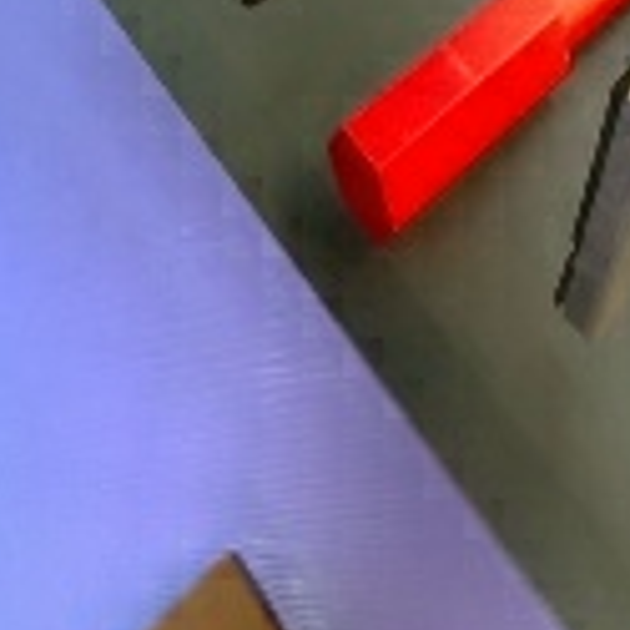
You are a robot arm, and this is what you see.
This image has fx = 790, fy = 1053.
The surface at (17, 183) appears at a camera distance of 0.114 metres.
Between the surface at (622, 491) and the surface at (98, 501), the one that lies farther from the camera is the surface at (622, 491).
Of the surface at (93, 178) and the surface at (602, 360), the camera is farther from the surface at (602, 360).
The surface at (254, 551) has a depth from the camera of 0.092 metres.
